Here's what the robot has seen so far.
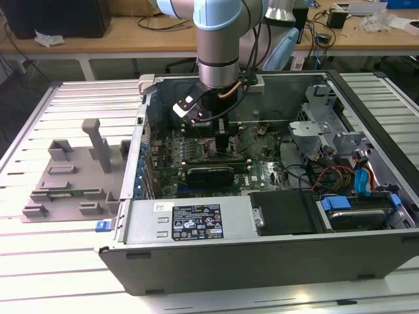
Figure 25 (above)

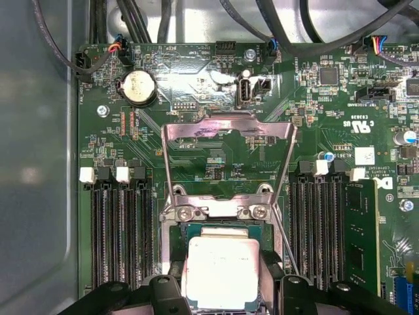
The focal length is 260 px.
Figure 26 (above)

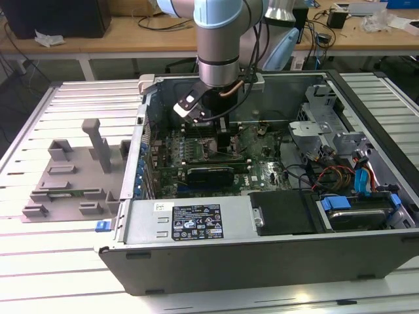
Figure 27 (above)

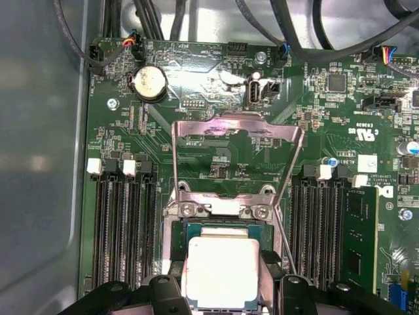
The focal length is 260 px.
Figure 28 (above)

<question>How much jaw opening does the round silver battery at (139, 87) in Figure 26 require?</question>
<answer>0.024 m</answer>
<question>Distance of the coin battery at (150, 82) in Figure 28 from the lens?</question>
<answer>0.164 m</answer>
